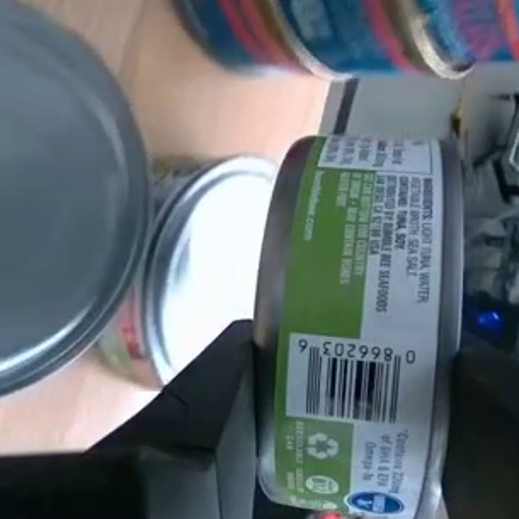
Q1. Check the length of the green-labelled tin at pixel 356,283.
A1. 6.5 cm

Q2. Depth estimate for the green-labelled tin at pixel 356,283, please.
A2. 8.6 cm

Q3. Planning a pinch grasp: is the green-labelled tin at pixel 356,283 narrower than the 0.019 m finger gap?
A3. no

